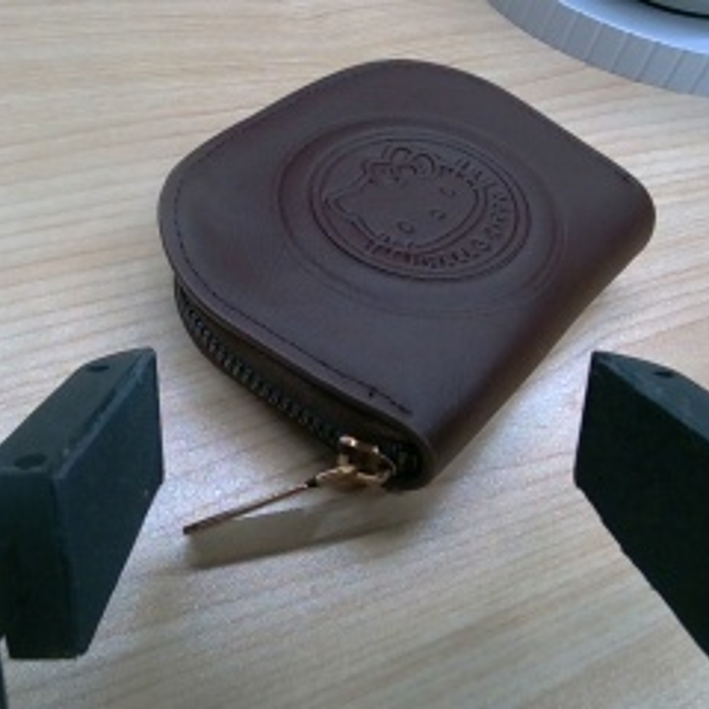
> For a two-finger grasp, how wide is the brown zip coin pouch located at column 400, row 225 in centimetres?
About 8.6 cm
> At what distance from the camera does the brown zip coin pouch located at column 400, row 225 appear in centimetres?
About 13.8 cm
